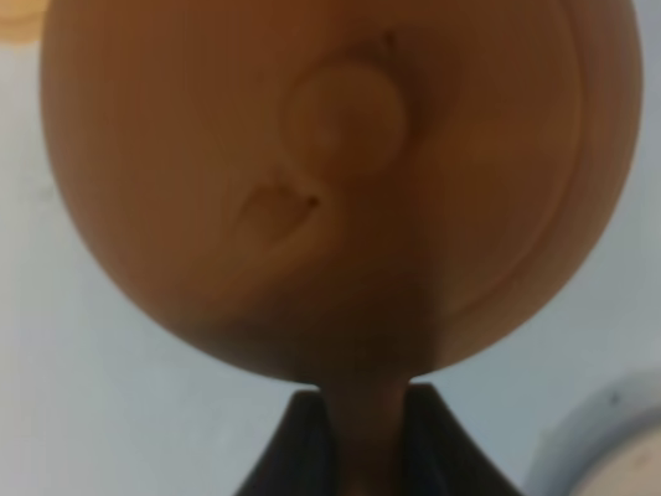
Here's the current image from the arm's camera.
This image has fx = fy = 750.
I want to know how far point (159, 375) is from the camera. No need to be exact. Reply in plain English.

As far as I can tell, point (159, 375) is 24 centimetres from the camera.

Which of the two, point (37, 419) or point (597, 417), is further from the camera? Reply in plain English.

From the camera's viewpoint, the farther of point (37, 419) and point (597, 417) is point (597, 417).

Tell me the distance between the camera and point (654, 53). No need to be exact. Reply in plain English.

Measured from the camera, point (654, 53) is 25 centimetres away.

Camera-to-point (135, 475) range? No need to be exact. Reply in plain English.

The z-distance from the camera to point (135, 475) is 25 centimetres.

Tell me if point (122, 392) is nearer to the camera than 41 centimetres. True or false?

True

